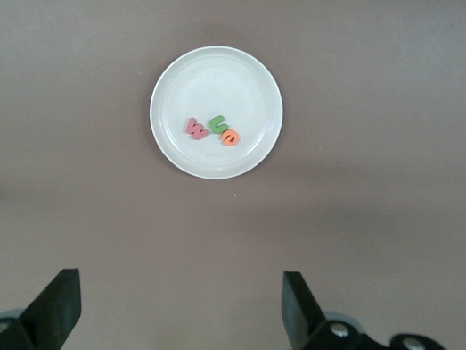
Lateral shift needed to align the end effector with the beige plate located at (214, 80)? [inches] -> 1.0 inches to the right
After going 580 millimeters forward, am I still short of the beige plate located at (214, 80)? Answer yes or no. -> no
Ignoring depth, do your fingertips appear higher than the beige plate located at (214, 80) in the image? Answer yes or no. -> no
